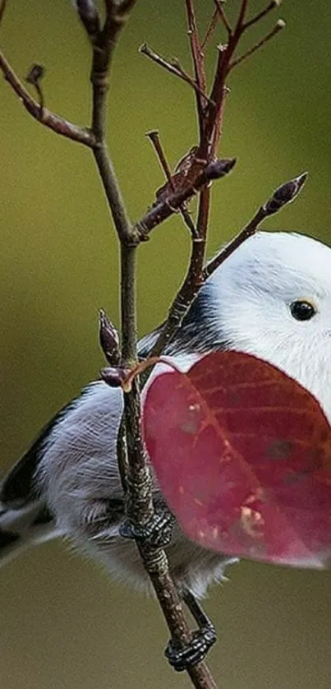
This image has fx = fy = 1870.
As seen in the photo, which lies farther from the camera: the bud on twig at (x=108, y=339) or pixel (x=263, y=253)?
pixel (x=263, y=253)

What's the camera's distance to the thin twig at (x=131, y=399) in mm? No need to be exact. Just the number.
280

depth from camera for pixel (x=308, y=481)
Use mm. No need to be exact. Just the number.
259

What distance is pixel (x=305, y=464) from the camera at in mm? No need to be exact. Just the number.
260

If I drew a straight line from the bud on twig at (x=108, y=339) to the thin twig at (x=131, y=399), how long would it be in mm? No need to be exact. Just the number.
10

